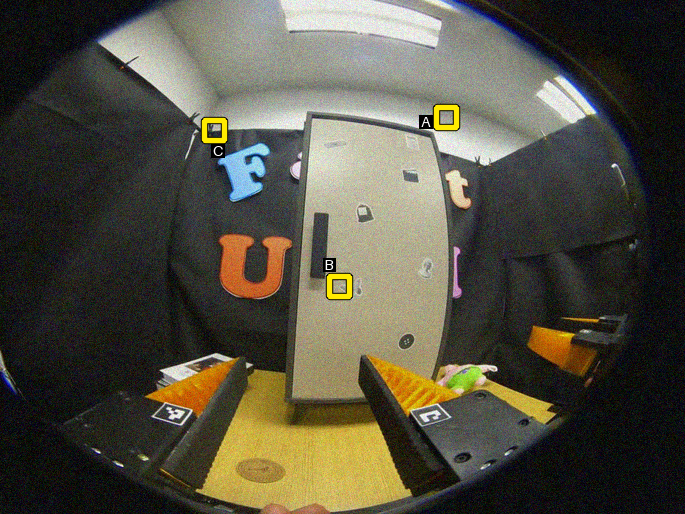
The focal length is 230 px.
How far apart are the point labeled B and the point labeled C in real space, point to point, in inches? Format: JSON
{"answer_in": 48.1}
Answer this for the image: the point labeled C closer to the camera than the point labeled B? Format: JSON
{"answer": false}
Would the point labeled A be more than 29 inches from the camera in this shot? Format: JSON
{"answer": true}
